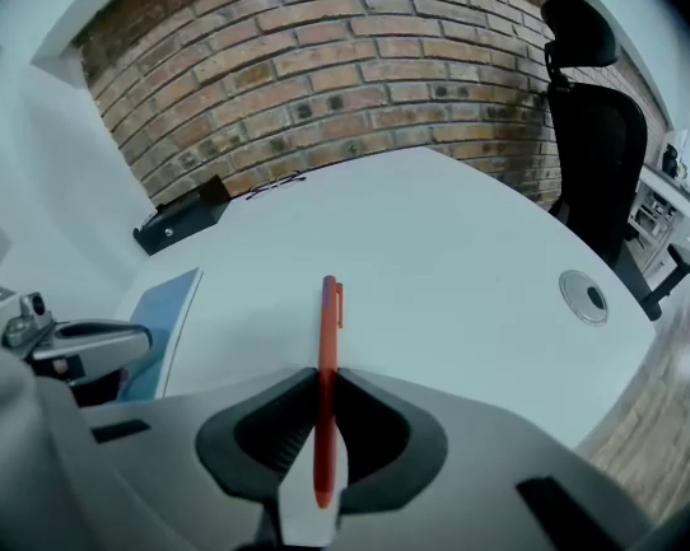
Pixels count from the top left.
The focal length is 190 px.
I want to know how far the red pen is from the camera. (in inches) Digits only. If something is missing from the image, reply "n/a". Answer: 5.1
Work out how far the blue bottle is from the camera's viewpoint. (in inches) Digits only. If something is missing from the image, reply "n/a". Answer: n/a
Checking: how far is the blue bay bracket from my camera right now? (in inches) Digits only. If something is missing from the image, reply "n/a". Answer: n/a
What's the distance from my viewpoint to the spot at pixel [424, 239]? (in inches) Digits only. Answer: 8.2
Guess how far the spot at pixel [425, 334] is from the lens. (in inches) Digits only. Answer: 5.5
